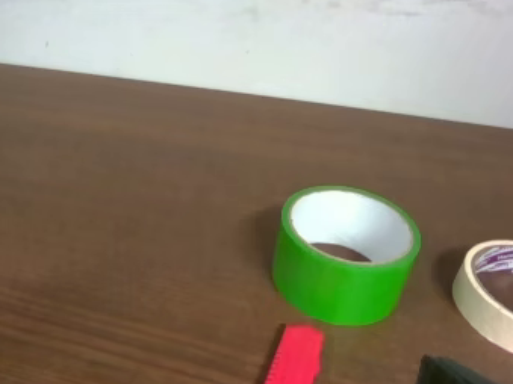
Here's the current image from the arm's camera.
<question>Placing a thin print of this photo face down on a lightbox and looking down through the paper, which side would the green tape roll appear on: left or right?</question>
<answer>Left.</answer>
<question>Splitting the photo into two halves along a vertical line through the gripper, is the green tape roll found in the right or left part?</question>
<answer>Right.</answer>
